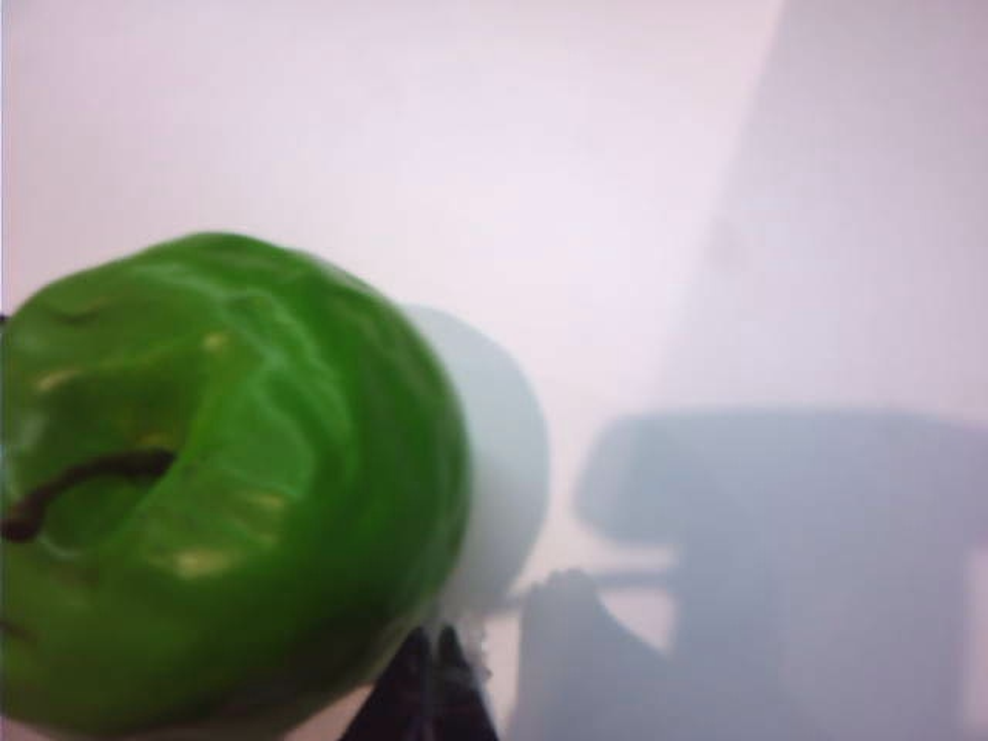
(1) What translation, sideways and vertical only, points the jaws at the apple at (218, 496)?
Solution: left 1.0 inches, then up 0.9 inches
